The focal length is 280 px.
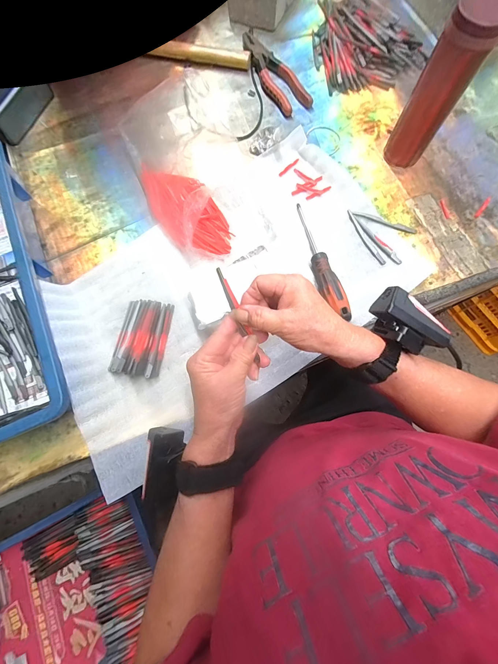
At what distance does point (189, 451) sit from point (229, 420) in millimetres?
47

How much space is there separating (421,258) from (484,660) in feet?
1.395

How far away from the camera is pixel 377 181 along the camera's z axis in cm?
46.2

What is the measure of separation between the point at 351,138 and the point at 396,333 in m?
0.408

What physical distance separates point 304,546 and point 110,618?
0.484m

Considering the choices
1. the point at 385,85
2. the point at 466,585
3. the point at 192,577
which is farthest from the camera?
the point at 385,85

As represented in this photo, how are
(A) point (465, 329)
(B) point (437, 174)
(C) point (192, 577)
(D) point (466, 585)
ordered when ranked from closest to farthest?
(D) point (466, 585) < (C) point (192, 577) < (B) point (437, 174) < (A) point (465, 329)

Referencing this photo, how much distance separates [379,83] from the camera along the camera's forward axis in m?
0.512

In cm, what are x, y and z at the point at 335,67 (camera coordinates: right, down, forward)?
(15.8, -48.1, 51.6)

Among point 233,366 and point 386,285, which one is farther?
point 386,285

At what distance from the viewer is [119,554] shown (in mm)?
488

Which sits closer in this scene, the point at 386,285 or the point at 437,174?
the point at 386,285

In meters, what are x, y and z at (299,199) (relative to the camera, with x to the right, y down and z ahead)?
(0.082, -0.214, 0.458)

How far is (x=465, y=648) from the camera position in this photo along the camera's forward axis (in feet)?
0.389

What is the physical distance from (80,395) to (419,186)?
0.589 m

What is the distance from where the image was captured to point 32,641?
50.5 cm

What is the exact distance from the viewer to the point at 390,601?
0.146 metres

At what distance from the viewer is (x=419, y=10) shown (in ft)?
1.827

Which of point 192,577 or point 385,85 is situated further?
point 385,85

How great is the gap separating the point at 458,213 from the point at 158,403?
21.06 inches

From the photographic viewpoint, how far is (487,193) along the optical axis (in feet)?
1.488

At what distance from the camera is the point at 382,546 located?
17.3 centimetres

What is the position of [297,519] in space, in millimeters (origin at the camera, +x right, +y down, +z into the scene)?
(37, 142, 216)
